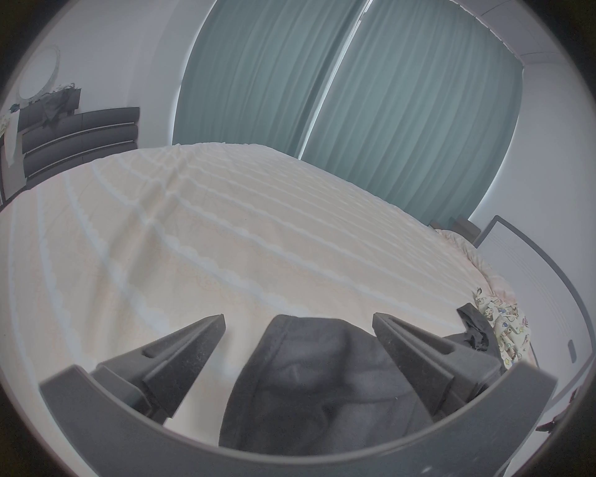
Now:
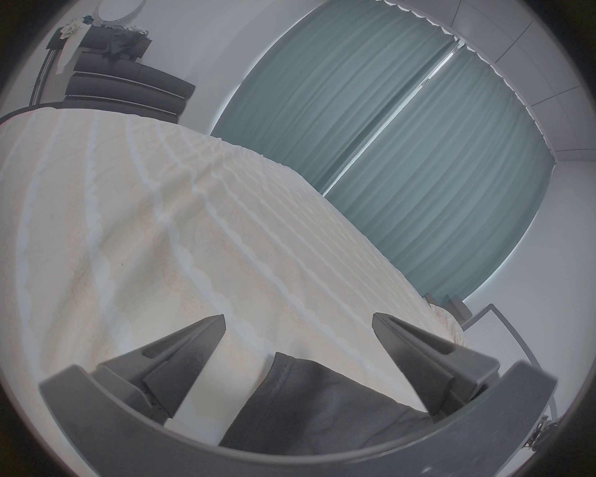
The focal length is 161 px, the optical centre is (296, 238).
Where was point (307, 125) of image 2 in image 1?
[260, 97]
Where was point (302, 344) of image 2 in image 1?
[285, 278]
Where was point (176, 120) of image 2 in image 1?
[135, 145]
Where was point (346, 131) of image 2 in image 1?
[299, 89]
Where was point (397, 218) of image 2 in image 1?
[378, 155]
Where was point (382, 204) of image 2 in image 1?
[359, 147]
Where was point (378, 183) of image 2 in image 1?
[348, 127]
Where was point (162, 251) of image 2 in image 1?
[155, 242]
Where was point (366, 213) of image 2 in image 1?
[347, 161]
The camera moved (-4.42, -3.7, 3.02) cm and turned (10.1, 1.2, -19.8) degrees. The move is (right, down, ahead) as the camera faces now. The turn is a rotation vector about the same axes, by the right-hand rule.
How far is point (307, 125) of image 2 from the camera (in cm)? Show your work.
Match in image 1: (260, 97)
Lens distortion: too large to triangulate
Depth ≈ 128.0 cm
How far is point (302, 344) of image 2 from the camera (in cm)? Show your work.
Match in image 1: (285, 278)
Lens distortion: too large to triangulate
Depth ≈ 14.5 cm
